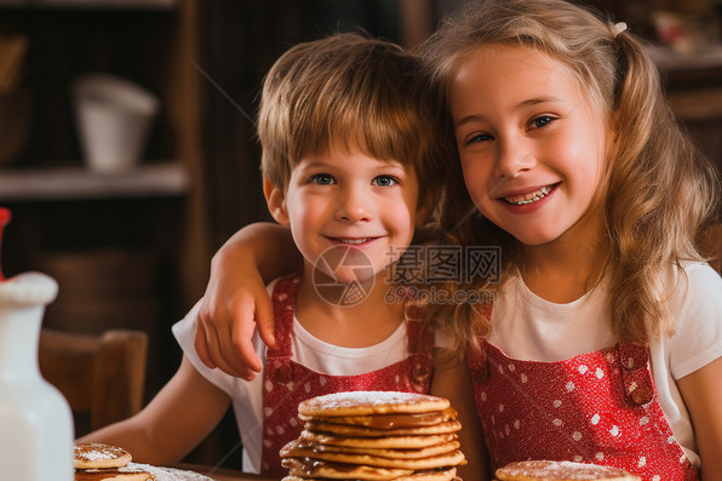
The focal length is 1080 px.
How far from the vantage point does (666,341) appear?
1.28 meters

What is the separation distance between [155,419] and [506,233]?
538 mm

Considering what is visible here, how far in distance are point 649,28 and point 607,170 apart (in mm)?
1561

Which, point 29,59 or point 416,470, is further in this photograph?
point 29,59

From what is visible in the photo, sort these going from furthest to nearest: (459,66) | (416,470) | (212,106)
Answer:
(212,106) → (459,66) → (416,470)

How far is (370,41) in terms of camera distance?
149 cm

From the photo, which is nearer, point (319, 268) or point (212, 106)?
point (319, 268)

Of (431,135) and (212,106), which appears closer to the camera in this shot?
(431,135)

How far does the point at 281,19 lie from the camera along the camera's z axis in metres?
3.42

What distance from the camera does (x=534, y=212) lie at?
1.31 m

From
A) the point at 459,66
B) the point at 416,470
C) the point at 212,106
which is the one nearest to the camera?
the point at 416,470

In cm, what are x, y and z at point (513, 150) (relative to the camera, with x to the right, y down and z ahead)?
(18, -11, 128)

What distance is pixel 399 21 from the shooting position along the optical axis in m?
3.42

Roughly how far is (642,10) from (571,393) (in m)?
2.00

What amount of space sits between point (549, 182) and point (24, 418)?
29.3 inches

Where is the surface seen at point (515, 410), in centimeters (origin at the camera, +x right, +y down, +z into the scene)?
(20, 21, 135)

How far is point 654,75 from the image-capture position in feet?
4.66

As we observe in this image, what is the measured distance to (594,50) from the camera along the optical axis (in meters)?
1.38

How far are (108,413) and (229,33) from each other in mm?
2031

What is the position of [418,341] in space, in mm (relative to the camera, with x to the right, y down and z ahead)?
(77, 134, 1435)

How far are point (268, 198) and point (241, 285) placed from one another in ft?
0.75

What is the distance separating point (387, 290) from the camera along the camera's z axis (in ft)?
4.85

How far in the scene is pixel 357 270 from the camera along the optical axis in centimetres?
140
